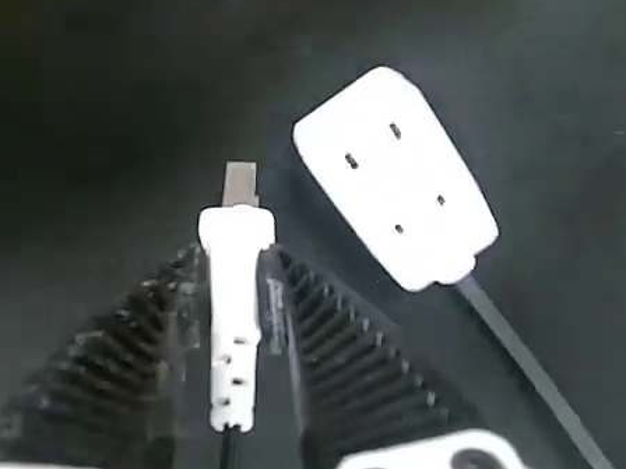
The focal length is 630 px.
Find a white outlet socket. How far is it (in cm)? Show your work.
Location: (397, 177)
Edges: (339, 94), (466, 274)
Size in pixels = sqrt((466 - 339)^2 + (274 - 94)^2) = 220 px
Actual size: about 5.5 cm
Distance = focal length * actual size / size in pixels = 630 * 5.5 / 220 = 15.8 cm
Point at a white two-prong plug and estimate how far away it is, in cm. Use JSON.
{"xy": [235, 318], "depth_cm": 12.5}
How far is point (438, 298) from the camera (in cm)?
17.6
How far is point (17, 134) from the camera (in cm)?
15.2
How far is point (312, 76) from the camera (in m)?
0.154
